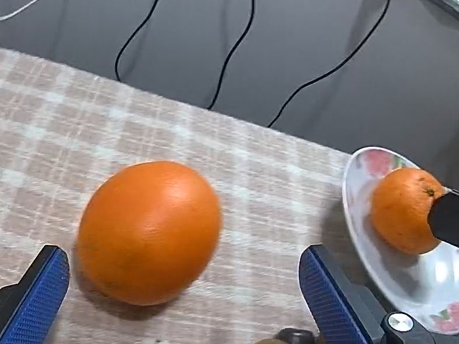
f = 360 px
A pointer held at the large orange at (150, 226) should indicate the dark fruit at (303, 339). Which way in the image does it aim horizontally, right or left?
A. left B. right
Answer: B
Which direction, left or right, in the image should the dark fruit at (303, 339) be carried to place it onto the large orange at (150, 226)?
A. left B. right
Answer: A
